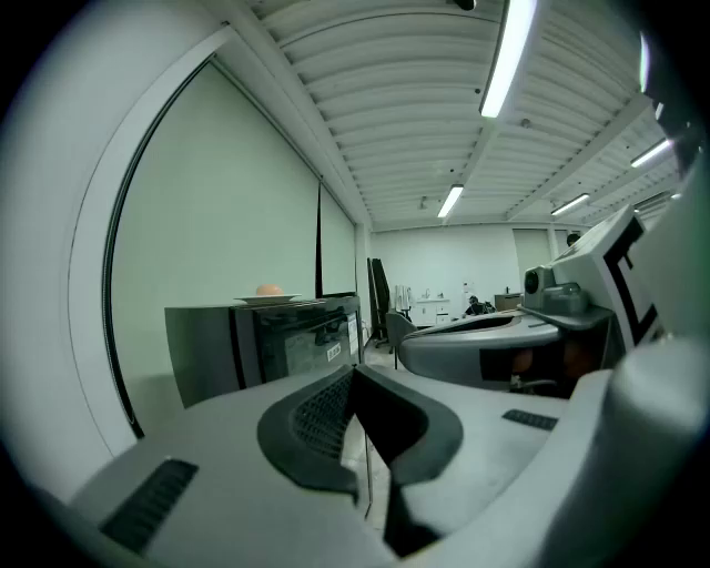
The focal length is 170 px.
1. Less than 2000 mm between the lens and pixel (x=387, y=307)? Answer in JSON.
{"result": false}
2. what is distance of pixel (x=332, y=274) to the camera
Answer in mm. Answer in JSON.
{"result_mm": 2333}
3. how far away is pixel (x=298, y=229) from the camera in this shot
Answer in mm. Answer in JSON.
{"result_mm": 1600}
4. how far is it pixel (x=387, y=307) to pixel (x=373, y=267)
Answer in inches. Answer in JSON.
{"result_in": 38.9}
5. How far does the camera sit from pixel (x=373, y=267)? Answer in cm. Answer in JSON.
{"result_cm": 391.1}
